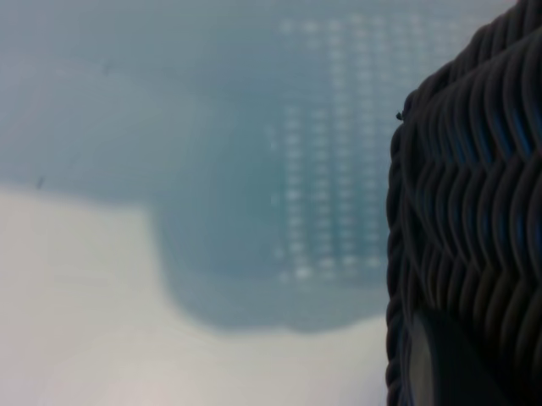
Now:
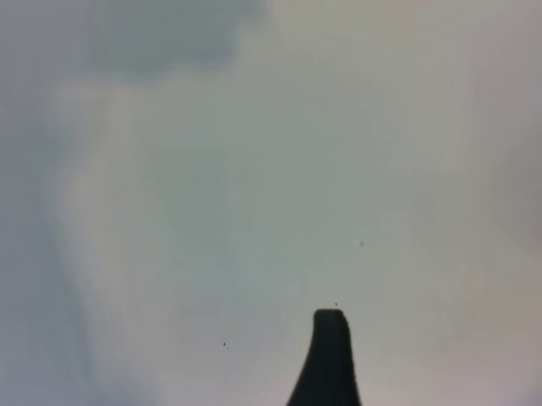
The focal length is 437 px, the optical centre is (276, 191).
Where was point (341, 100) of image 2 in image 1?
out of view
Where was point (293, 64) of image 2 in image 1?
out of view
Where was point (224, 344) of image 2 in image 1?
out of view
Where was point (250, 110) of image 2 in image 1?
out of view
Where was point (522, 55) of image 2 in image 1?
out of view
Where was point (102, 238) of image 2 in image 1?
out of view
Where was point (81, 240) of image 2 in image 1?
out of view
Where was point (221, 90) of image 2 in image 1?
out of view
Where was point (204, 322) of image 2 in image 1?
out of view
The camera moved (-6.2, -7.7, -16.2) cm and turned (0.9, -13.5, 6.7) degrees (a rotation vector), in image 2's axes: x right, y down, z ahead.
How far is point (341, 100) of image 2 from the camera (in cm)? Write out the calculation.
Match in image 1: out of view, so can't triangulate
Estimated depth ≈ 33.0 cm
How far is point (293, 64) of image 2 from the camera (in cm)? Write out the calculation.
Match in image 1: out of view, so can't triangulate
Estimated depth ≈ 32.2 cm
